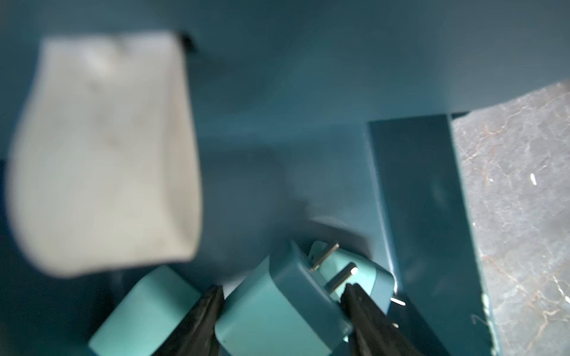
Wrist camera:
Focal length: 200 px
Question: State the lateral offset of the teal plug at (278, 302) with respect to the gripper tips.
Answer: 0.2 cm left.

Question: how far away is the teal plug at (278, 302) from the camera in this shot
Answer: 7.5 cm.

